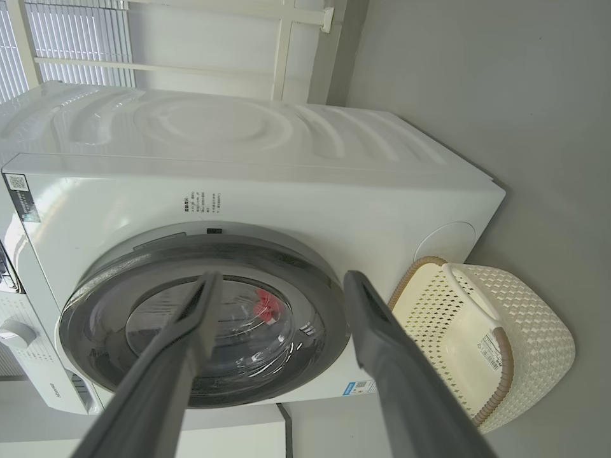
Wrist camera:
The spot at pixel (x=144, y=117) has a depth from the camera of 21.2 inches.
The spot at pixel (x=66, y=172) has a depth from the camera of 13.8 inches.
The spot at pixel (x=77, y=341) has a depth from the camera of 16.8 inches.
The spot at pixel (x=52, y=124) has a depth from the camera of 17.8 inches.
